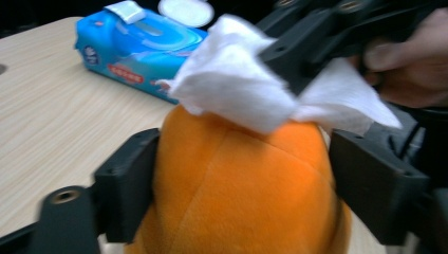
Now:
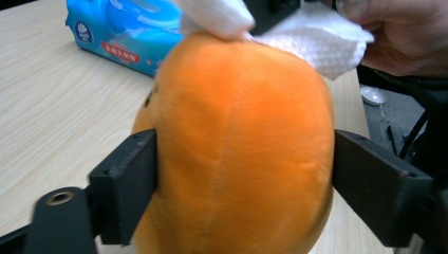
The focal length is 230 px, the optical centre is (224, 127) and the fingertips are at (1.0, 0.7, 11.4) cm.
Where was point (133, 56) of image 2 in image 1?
[138, 77]
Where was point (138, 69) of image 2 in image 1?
[142, 88]
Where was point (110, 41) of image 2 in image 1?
[116, 64]
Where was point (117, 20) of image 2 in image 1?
[123, 44]
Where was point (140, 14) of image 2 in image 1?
[144, 38]
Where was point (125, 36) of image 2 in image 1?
[130, 59]
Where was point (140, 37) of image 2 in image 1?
[144, 60]
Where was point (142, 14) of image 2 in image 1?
[146, 38]
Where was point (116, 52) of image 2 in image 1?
[122, 73]
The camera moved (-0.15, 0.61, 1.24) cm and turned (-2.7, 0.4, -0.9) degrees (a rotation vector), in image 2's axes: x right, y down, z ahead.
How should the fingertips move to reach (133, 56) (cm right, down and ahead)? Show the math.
Same point in image 1: (138, 77)
Lens distortion: small
Corrected for the turn = (138, 77) rotated by (2.7, -0.4, 0.9) degrees = (136, 64)
Shift in y = 64 - 56 = 8 px, too small to triangulate
Depth ~ 27.7 cm
Right of the camera = (x - centre x) * depth / focal length = (133 - 224) * 27.7 / 230 = -11.0 cm
Down from the camera = (y - centre y) * depth / focal length = (56 - 127) * 27.7 / 230 = -8.6 cm
Offset = (right, down, depth) - fingertips = (-11.0, -8.6, 27.7) - (1.0, 0.7, 11.4) = (-12.0, -9.3, 16.3) cm
Is that point where the fingertips would close? no
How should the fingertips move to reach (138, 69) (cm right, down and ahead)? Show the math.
Same point in image 1: (142, 88)
Lens distortion: small
Corrected for the turn = (142, 88) rotated by (2.7, -0.4, 0.9) degrees = (140, 75)
Shift in y = 75 - 69 = 6 px, too small to triangulate
Depth ~ 28.8 cm
Right of the camera = (x - centre x) * depth / focal length = (138 - 224) * 28.8 / 230 = -10.8 cm
Down from the camera = (y - centre y) * depth / focal length = (69 - 127) * 28.8 / 230 = -7.3 cm
Offset = (right, down, depth) - fingertips = (-10.8, -7.3, 28.8) - (1.0, 0.7, 11.4) = (-11.8, -8.0, 17.4) cm
Is that point where the fingertips would close? no
